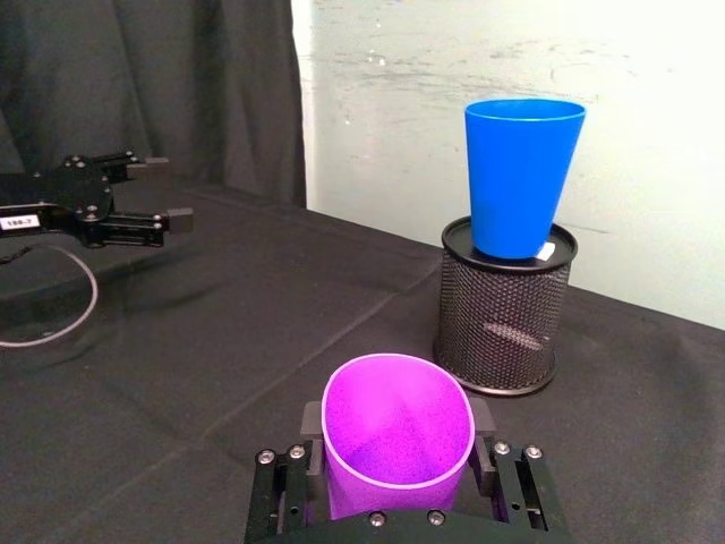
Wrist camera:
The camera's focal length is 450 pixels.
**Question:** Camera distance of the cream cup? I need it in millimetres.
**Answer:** Not in the image

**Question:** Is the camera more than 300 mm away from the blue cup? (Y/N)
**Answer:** N

